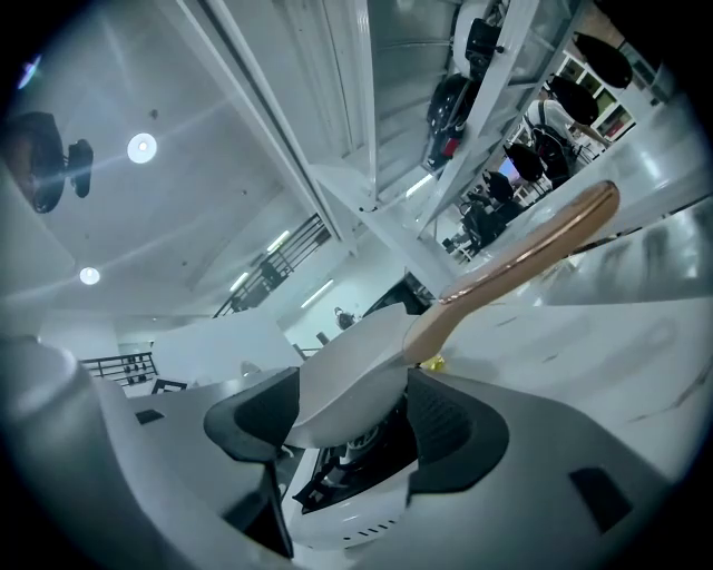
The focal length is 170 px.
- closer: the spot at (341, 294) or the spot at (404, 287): the spot at (404, 287)
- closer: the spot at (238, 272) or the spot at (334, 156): the spot at (334, 156)
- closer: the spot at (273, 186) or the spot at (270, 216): the spot at (273, 186)
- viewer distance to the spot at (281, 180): 4.72 m
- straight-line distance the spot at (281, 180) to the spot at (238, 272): 3.97 m
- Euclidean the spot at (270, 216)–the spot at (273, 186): 1.13 m
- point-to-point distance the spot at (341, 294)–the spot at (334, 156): 3.67 m
